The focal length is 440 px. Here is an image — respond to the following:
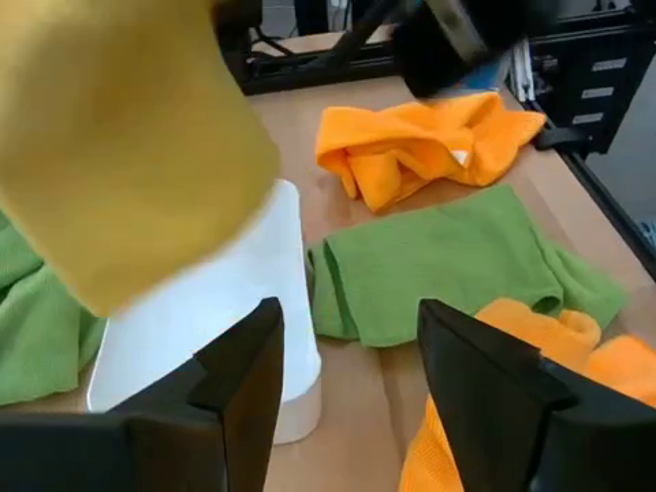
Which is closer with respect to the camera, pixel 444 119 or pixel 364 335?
pixel 364 335

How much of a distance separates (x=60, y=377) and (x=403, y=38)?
1.109ft

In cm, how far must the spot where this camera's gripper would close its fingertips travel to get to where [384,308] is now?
24.7

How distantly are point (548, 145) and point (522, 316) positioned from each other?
31.3 centimetres

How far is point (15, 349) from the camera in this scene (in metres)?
0.326

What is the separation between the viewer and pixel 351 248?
396mm

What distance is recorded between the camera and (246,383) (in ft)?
0.226

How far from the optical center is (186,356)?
14.03 inches

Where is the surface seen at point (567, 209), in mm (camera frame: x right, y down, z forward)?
(234, -35, 442)

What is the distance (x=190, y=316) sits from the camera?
38.3 centimetres

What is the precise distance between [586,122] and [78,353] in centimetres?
79.4

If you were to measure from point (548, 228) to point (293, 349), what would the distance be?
0.266 metres

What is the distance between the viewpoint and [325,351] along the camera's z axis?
35.2cm

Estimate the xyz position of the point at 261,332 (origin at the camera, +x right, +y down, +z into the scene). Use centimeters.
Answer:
(-1.3, 1.7, 8.4)

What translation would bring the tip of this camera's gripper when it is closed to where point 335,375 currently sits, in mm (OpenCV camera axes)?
(0, 78, 228)

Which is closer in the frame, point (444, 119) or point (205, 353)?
point (205, 353)

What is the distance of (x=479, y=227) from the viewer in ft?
1.344

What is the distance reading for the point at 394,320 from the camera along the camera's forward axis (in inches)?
13.50

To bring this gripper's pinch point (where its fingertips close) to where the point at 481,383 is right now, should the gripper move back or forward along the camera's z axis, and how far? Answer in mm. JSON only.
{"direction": "back", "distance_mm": 35}

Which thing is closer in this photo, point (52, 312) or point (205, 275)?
point (52, 312)

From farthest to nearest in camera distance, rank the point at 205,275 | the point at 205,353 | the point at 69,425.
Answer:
the point at 205,275 > the point at 205,353 > the point at 69,425

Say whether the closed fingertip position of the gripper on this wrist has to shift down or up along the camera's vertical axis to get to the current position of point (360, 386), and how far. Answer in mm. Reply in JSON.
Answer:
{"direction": "down", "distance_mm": 84}

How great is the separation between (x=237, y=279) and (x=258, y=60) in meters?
0.416

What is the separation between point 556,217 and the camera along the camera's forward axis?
0.434 m

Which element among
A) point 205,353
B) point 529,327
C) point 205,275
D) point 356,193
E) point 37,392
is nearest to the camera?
point 205,353

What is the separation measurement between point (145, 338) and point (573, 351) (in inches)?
11.59

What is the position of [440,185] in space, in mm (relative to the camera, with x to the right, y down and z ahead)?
(120, -65, 480)
